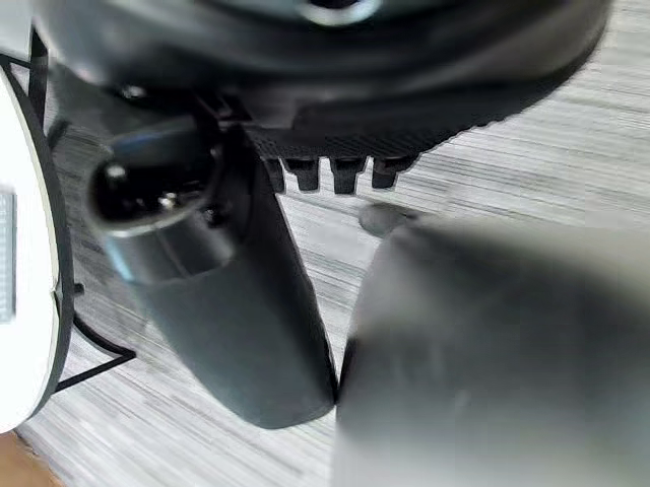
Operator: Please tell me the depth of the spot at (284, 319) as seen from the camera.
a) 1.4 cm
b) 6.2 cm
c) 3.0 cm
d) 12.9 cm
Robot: b
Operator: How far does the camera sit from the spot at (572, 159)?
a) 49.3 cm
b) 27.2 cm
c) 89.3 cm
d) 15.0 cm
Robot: a
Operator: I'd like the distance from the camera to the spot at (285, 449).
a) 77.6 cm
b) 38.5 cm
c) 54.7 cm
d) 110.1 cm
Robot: a
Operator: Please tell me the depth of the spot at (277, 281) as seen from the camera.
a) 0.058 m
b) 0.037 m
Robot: a
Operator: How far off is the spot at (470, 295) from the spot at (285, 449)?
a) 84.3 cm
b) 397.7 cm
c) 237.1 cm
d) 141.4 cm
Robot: a
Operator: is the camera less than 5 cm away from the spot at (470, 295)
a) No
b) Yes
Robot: a
